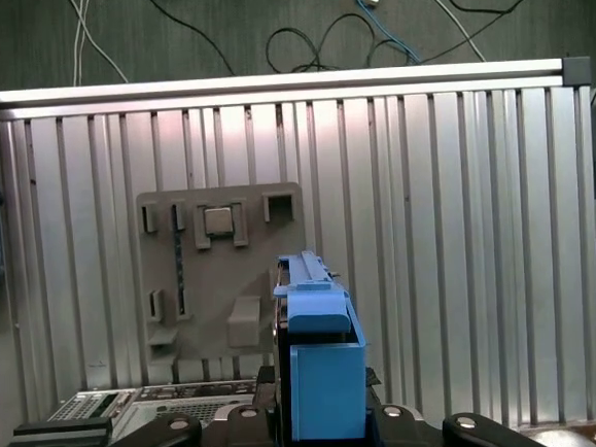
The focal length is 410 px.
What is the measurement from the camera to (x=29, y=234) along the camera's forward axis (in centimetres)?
51.0

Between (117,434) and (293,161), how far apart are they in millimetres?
365

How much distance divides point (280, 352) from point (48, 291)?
51.0 cm

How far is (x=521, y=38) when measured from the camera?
1.409m

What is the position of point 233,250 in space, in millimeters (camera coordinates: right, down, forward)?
(-83, 35, 519)

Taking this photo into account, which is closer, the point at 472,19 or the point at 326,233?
the point at 326,233

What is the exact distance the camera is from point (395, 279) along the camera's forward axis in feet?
1.785

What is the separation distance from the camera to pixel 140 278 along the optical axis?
1.709ft

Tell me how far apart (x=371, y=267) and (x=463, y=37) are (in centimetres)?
119.1

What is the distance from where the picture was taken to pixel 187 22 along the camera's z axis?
4.362ft

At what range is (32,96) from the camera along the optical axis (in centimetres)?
50.4

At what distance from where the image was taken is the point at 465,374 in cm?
55.3

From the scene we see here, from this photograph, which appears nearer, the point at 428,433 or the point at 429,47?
the point at 428,433

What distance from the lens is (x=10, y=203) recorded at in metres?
0.508

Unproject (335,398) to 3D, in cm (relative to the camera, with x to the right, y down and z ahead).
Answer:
(1.0, 4.8, 11.1)

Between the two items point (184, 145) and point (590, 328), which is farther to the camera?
point (590, 328)

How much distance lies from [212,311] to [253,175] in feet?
0.599

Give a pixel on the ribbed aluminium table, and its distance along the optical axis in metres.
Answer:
(453, 234), 0.548 metres
